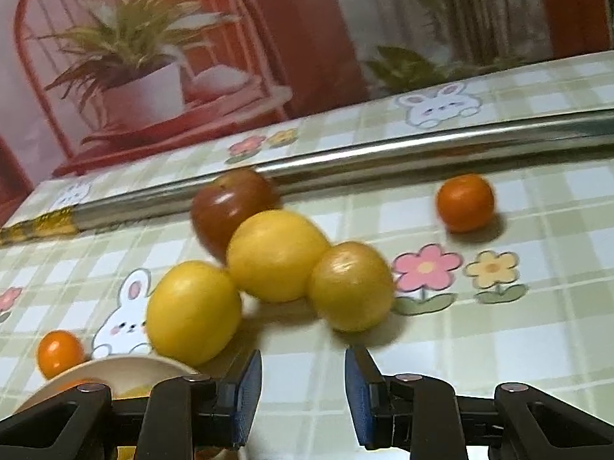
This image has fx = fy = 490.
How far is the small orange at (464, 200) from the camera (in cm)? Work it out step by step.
True size ≈ 3.6 cm
Edges: (459, 175), (472, 233)
Size in the image = sqrt((472 - 459)^2 + (233 - 175)^2) = 59 px
Distance from the camera = focal length * true size / size in the image = 490 * 3.6 / 59 = 29.9 cm
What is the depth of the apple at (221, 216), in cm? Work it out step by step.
True size ≈ 6.1 cm
Edges: (199, 240), (262, 175)
Size in the image = sqrt((262 - 199)^2 + (240 - 175)^2) = 91 px
Distance from the camera = focal length * true size / size in the image = 490 * 6.1 / 91 = 32.8 cm
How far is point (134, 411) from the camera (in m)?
0.094
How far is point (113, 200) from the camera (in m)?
0.448
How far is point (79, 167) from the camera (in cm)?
81.1
